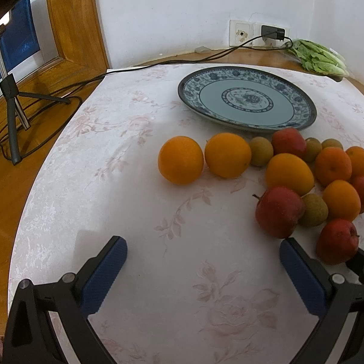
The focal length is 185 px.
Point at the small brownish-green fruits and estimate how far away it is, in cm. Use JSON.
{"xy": [260, 151], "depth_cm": 14.0}
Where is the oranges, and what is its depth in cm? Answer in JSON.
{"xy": [180, 160], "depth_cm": 12.2}
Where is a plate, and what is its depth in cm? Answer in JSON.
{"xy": [300, 125], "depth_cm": 17.0}
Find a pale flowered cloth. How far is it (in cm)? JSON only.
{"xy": [180, 281], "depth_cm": 10.0}
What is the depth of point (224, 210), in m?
0.128
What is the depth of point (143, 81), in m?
0.262
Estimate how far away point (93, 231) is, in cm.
11.7
